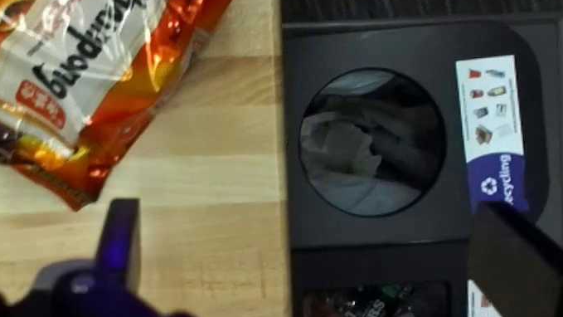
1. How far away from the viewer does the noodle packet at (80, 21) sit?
0.280 metres
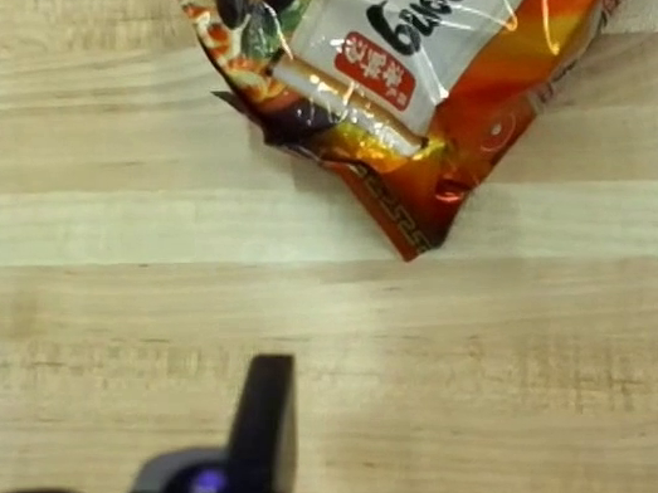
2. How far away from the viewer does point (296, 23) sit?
0.297 metres
